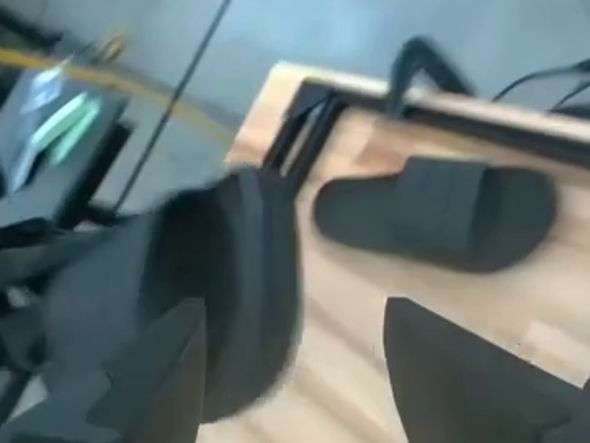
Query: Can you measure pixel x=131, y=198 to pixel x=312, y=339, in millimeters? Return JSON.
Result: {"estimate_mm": 2245}
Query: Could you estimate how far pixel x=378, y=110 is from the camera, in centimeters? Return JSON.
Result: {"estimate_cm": 64.3}
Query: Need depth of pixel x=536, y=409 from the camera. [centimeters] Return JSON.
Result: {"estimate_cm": 6.5}
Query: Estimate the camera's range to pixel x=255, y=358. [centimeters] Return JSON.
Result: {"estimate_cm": 18.4}
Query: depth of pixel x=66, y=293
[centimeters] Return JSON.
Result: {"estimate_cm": 24.3}
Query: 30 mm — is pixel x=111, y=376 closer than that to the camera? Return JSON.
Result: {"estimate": false}
